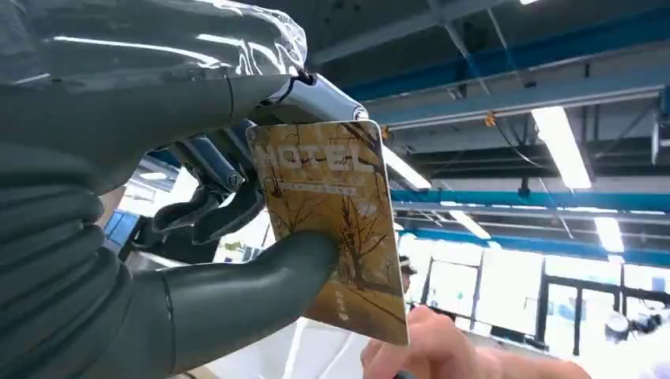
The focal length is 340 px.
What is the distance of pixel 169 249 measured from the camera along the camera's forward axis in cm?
96.9

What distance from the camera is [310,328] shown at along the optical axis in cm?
49.9

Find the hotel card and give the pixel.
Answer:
[340,220]
